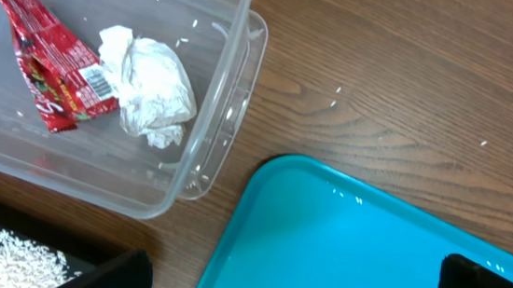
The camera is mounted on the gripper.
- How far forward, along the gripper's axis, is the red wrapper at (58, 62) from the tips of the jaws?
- 7.0 in or so.
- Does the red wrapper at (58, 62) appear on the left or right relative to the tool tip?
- Left.
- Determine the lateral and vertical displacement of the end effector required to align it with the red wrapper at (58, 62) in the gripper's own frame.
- Shift 7.5 in to the left and 1.4 in up.
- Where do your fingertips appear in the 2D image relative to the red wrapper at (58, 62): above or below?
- The fingertips appear below the red wrapper at (58, 62) in the 2D image.
